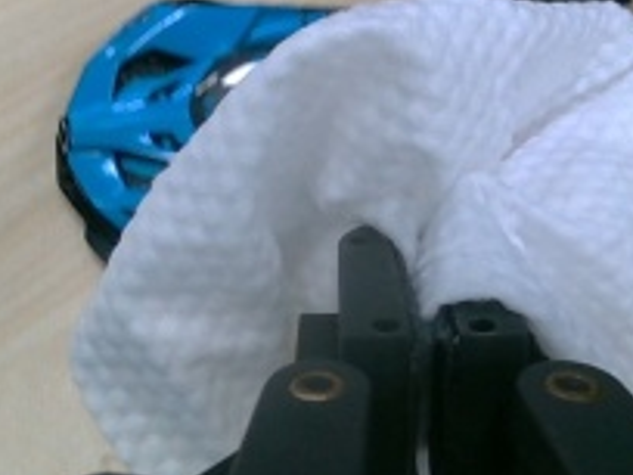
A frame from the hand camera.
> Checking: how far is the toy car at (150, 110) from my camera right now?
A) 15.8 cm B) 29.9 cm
A) 15.8 cm
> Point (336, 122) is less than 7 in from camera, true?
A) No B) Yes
B) Yes
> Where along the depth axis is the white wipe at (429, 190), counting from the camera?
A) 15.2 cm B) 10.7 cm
B) 10.7 cm
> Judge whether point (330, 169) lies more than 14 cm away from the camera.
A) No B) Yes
A) No
